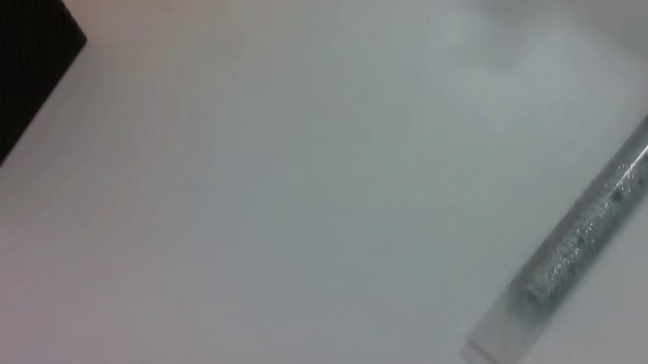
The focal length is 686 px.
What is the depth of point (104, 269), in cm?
21.5
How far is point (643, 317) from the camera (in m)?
0.208
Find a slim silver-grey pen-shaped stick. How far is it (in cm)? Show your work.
Position in the image: (599, 218)
Opposite edges: (580, 197), (618, 227)
Size in pixels = √((618 − 580)² + (227 − 197)²) = 48 px
Real size ≈ 1.4 cm
Distance = focal length × real size / size in pixels = 686 × 1.4 / 48 = 20.0 cm
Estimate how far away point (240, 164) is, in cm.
22.9
